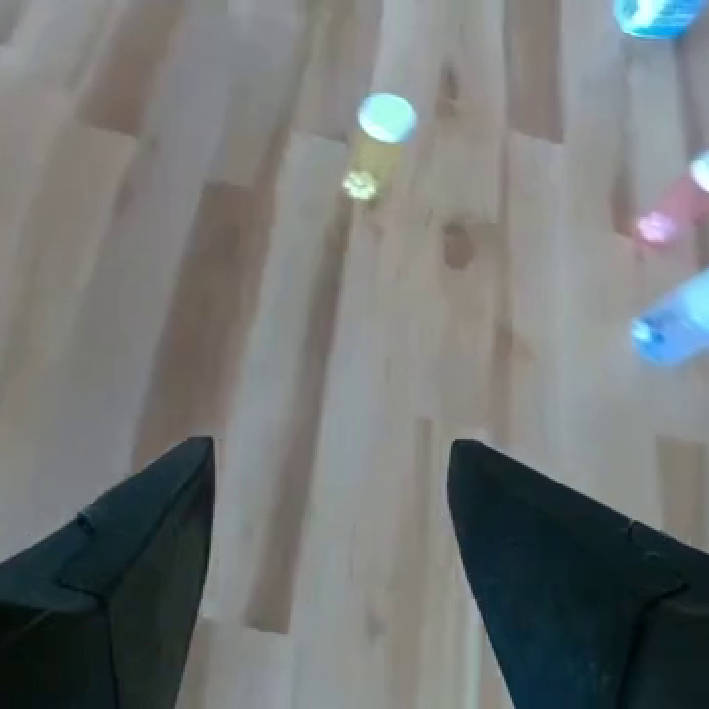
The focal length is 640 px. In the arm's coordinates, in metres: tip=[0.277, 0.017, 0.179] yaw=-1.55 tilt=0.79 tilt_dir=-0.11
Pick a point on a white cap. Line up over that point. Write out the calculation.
White cap: pixel (388, 117)
Where the gripper would land: (253, 582)
Gap right in the image ≈ 0.058 m
Gap up in the image ≈ 0.218 m
Image right, in the arm's axes = (cos(yaw), sin(yaw)) = (cos(-1.55), sin(-1.55)) = (0.021, -1.000)
Image up, in the arm's axes = (-sin(yaw), cos(yaw)) = (1.000, 0.021)
Move = gap right × image right + gap up × image up = 0.058 × (0.021, -1.000) + 0.218 × (1.000, 0.021) = (0.219, -0.053) m
Goal = tip + move = (0.277, 0.017) + (0.219, -0.053) = (0.496, -0.036) m
Distance to move = √(0.219² + (-0.053)²) = 0.225 m
Lined up before moving (within 0.02 m)? 0.225 ≥ 0.02, so no
